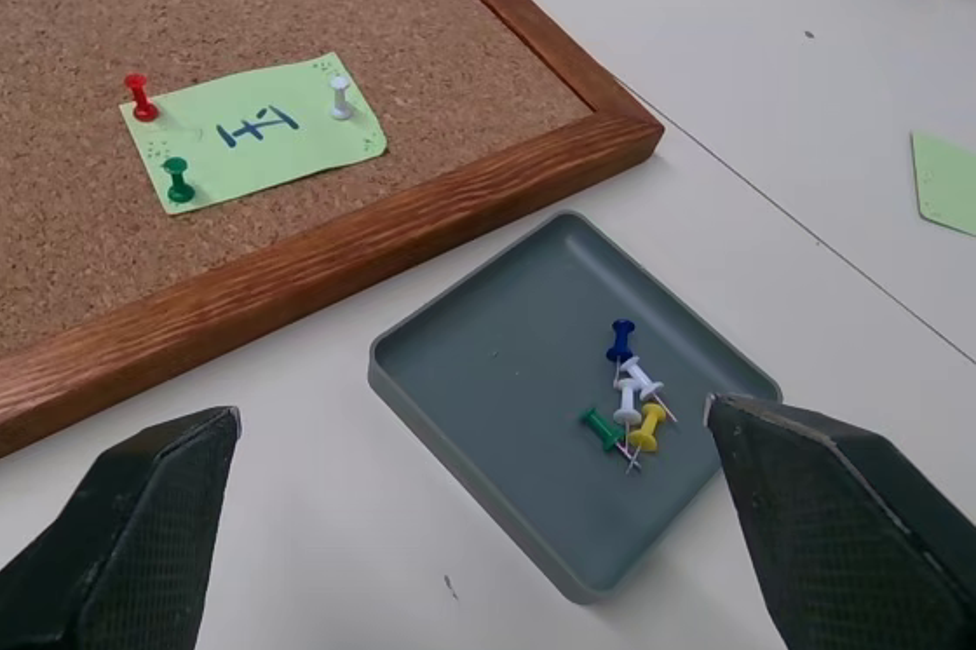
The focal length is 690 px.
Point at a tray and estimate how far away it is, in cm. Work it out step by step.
Location: (558, 392)
Edges: (461, 281), (687, 506)
Span in pixels = sqrt((687 - 461)**2 + (506 - 281)**2) = 319 px
Actual span ~ 9.0 cm
Distance from the camera = focal length * actual span / span in pixels = 690 * 9.0 / 319 = 19.5 cm
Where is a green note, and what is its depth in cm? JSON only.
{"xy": [257, 133], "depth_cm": 21.9}
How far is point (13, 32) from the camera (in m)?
0.227
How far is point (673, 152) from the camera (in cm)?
26.5
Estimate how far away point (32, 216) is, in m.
0.194
